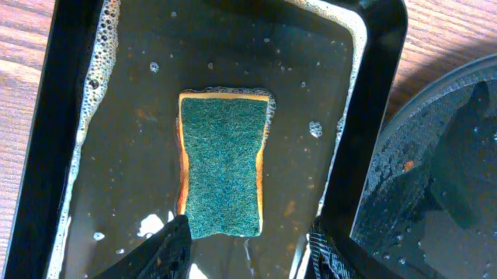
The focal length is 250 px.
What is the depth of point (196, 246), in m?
0.179
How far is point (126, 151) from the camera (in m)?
0.163
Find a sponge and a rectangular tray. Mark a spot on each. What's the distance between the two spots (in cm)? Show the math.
Sponge: pixel (227, 115), depth: about 14.7 cm
Rectangular tray: pixel (384, 15), depth: about 15.9 cm
Difference in the image plane: about 11.8 cm
Depth difference = 15.9 - 14.7 = 1.2 cm
Total distance = sqrt(difference in the image plane^2 + depth difference^2) = sqrt(11.8^2 + 1.2^2) = 11.9 cm
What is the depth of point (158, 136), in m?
0.166
